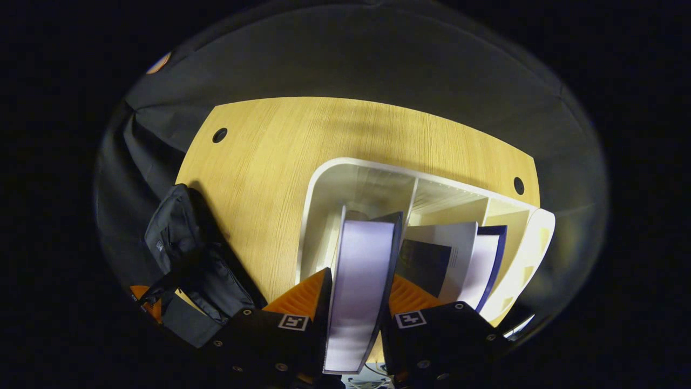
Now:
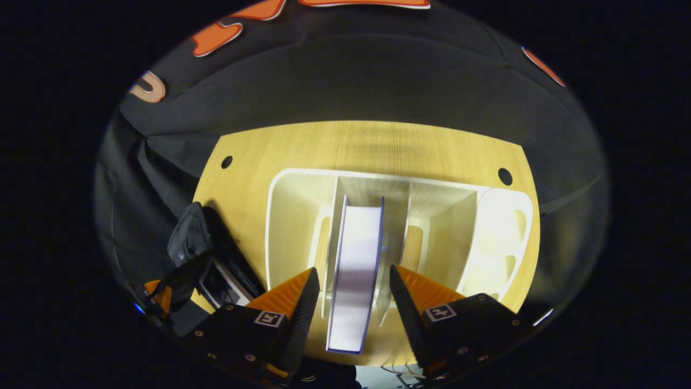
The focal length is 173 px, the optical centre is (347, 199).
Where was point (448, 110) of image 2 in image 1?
[484, 114]
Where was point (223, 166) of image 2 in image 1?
[215, 140]
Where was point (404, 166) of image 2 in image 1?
[434, 162]
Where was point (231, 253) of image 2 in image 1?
[222, 252]
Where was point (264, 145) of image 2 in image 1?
[269, 119]
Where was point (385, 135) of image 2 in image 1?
[414, 126]
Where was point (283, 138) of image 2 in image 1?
[293, 112]
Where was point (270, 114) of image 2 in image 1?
[284, 84]
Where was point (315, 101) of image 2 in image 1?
[346, 75]
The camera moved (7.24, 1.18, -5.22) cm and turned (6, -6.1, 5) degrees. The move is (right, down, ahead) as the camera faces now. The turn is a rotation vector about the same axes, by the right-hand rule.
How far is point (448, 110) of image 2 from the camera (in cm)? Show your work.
In image 1: (484, 114)
Lens distortion: too large to triangulate
Depth by eye ≈ 25.9 cm
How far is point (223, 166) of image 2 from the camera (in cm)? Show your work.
In image 1: (215, 140)
Lens distortion: too large to triangulate
Depth by eye ≈ 46.9 cm
